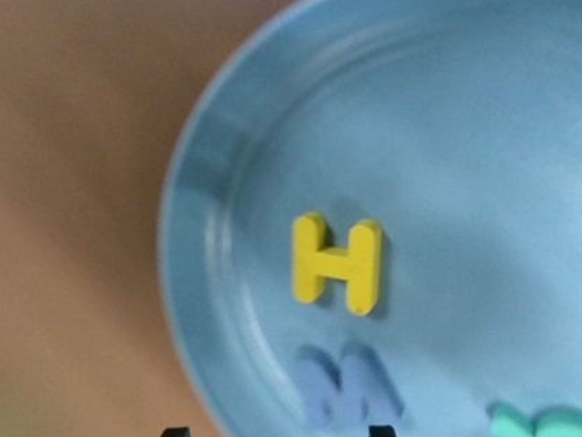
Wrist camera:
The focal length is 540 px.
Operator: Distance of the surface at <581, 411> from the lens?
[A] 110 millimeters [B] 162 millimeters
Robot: B
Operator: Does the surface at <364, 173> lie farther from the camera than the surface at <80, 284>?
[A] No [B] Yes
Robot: A
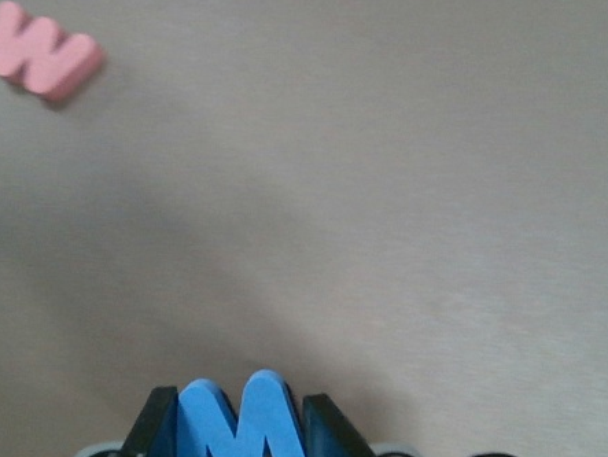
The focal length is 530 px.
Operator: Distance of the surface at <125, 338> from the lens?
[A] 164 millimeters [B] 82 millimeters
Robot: A
